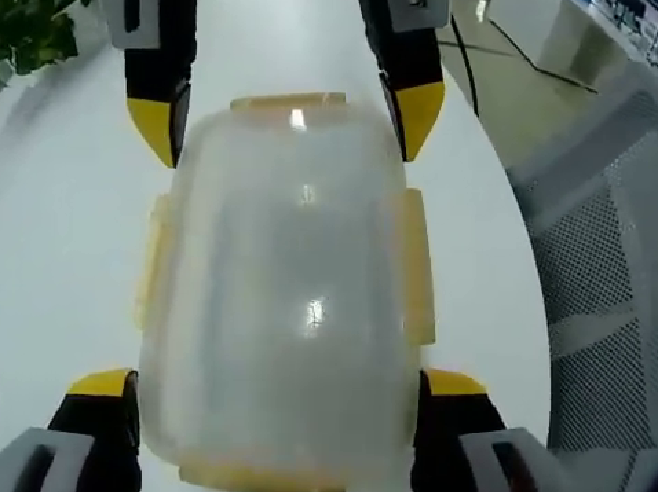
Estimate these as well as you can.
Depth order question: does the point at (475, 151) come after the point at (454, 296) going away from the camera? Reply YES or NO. YES.
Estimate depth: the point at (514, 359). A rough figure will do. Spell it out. Sixteen centimetres.
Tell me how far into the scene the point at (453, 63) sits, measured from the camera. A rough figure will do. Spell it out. One hundred forty-three centimetres.
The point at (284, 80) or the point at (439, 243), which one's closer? The point at (439, 243).
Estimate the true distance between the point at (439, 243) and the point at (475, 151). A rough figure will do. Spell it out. Ten centimetres.
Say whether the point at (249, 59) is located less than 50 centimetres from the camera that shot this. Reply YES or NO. YES.
